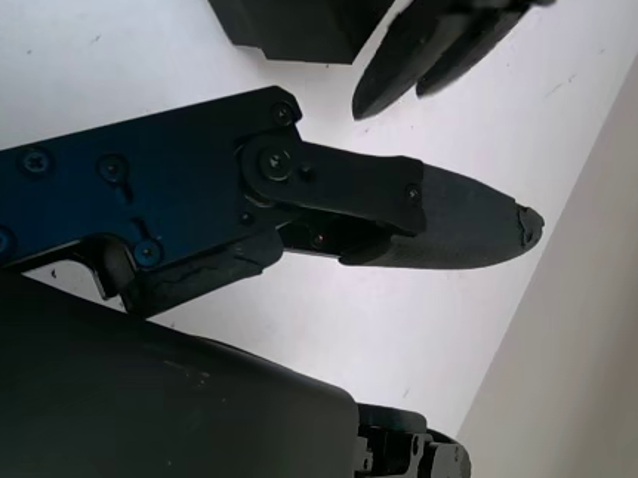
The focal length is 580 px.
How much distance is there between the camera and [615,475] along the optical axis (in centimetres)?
78.1

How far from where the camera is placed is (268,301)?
0.307 metres

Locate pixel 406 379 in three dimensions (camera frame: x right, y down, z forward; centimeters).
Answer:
(7.4, 11.9, 49.1)

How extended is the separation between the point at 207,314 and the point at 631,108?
1.051 meters

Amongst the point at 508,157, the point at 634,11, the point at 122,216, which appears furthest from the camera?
the point at 634,11

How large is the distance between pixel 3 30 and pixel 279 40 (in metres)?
0.091

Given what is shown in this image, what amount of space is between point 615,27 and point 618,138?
15.44 inches

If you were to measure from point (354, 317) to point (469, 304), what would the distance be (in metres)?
0.216

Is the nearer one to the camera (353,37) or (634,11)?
(353,37)

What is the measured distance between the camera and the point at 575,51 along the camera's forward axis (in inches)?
23.69

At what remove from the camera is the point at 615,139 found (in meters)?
1.044

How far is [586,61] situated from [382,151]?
419mm

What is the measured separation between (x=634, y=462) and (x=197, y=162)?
89.4 cm

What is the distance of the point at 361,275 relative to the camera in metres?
0.380

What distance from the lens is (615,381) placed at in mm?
859

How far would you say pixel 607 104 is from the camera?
0.782 metres

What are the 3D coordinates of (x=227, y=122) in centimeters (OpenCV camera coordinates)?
(-1.4, -1.7, 8.6)

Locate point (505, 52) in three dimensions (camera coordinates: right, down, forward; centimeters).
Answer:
(14.7, -14.7, 45.8)

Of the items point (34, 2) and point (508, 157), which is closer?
point (34, 2)

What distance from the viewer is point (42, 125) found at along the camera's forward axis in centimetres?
18.4

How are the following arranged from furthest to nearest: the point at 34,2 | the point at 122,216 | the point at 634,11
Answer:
the point at 634,11, the point at 34,2, the point at 122,216

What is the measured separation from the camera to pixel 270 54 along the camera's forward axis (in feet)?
0.735

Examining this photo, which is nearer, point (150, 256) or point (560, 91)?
point (150, 256)
